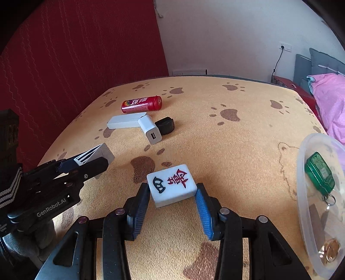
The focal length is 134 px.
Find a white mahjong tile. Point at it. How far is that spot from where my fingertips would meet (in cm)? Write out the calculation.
Where the fingertips would meet: pixel (174, 188), depth ~ 12.9 cm
White mahjong tile: pixel (171, 185), depth ~ 11.1 cm
Forward = object depth - fingertip depth = 11.1 - 12.9 = -1.8 cm
Right of the fingertips ~ -0.3 cm
Down from the fingertips ~ -0.8 cm
Total distance = sqrt(forward**2 + right**2 + down**2) = sqrt((-1.8)**2 + (-0.3)**2 + (-0.8)**2) = 2.0 cm
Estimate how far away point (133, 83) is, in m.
0.472
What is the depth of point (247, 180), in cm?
14.1
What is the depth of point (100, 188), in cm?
17.0
